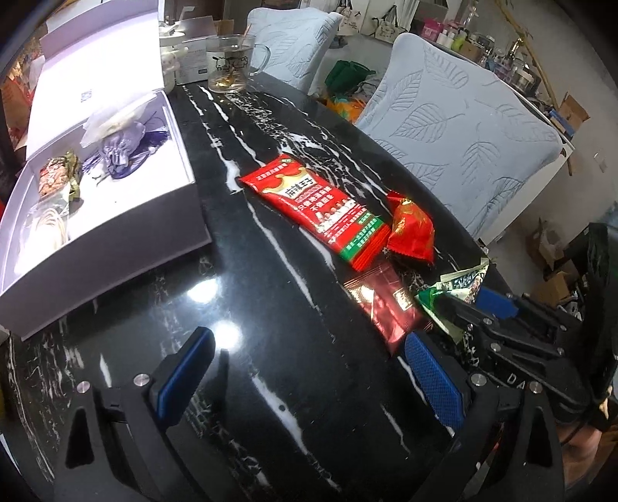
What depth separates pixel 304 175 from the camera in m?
0.207

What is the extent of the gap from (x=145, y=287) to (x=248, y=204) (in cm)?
10.6

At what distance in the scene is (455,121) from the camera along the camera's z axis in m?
0.363

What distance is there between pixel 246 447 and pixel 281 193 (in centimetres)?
18.7

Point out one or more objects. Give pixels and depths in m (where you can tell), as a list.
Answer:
- glass mug [233,63]
- long red snack packet [320,211]: 0.187 m
- small red pouch [411,228]: 0.171 m
- open lavender box [127,216]: 0.103 m
- dark maroon packet [383,304]: 0.155 m

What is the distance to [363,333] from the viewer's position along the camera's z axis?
152 millimetres

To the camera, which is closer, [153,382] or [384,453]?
[153,382]

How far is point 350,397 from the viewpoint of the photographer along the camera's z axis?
0.420 ft

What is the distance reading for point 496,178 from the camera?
341 millimetres

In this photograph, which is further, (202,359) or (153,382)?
(202,359)

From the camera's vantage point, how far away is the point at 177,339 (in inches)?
4.99

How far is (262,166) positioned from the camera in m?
0.221

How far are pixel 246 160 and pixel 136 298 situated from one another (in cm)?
16.6

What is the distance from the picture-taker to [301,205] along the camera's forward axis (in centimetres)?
18.7

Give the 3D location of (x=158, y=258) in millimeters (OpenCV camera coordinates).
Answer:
(-105, -2, 144)

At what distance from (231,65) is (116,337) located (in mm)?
399

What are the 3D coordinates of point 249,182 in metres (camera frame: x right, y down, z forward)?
(-0.051, -0.069, 0.197)
